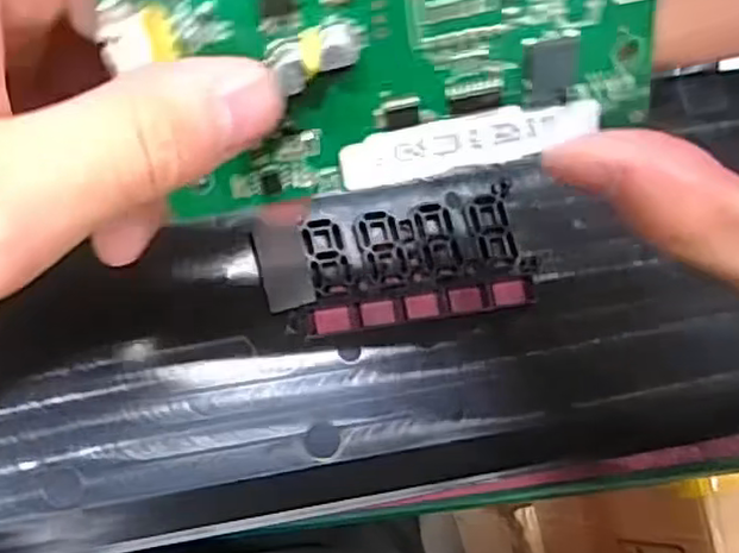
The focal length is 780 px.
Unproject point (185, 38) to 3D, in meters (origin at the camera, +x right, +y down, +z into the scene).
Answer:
(-0.033, -0.042, 0.141)

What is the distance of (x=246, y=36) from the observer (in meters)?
0.141

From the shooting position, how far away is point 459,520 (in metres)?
1.016

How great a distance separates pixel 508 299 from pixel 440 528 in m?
0.809

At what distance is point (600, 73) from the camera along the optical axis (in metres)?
0.155

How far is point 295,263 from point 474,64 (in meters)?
0.117

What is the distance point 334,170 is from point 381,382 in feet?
0.360

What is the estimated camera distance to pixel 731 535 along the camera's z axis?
532 mm

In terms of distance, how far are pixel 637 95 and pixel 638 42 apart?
1.0cm

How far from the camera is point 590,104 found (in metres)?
0.158

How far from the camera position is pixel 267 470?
0.792ft

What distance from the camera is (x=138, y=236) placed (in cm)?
15.5

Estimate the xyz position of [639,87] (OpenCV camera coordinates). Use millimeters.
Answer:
(50, -34, 157)

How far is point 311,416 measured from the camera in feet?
0.813

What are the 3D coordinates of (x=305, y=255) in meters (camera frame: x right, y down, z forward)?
(-0.022, -0.006, 0.255)

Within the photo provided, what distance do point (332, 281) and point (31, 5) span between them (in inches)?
5.46

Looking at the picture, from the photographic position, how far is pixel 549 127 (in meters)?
0.160
